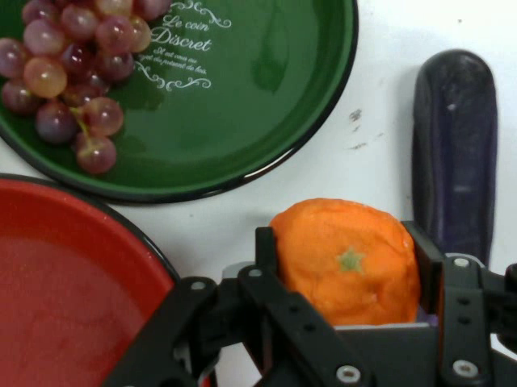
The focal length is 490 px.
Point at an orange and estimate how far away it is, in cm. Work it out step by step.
Pixel: (347, 253)
Endpoints: (279, 263), (415, 260)
Apparent size = sqrt((415 - 279)**2 + (263 - 260)**2) = 136 px
Physical size ~ 4.6 cm
Distance from the camera = focal length * physical size / apparent size = 490 * 4.6 / 136 = 16.6 cm
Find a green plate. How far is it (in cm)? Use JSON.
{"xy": [237, 80], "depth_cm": 29.6}
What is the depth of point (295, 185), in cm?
28.2
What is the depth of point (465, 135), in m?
0.250
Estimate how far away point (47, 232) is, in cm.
26.3
